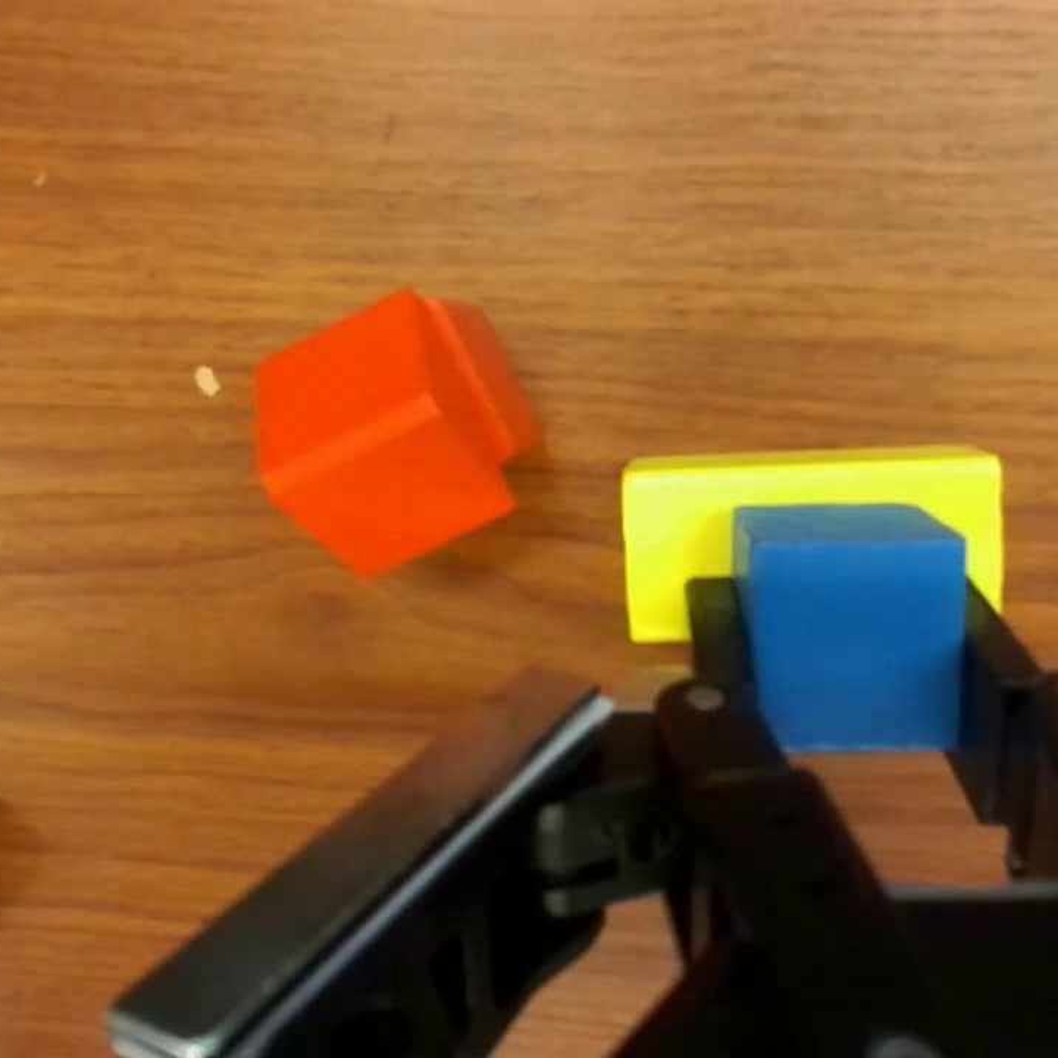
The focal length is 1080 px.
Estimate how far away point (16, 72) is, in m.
0.198
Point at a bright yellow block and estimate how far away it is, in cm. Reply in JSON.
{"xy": [682, 490], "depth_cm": 17.2}
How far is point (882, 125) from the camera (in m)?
0.188
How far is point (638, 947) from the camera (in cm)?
21.8
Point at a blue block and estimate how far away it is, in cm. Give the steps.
Position in the image: (853, 570)
Opposite edges: (748, 628), (964, 628)
Size in pixels = 964 - 748 = 216 px
Actual size ≈ 3.0 cm
Distance from the camera = focal length * actual size / size in pixels = 1080 * 3.0 / 216 = 15.0 cm
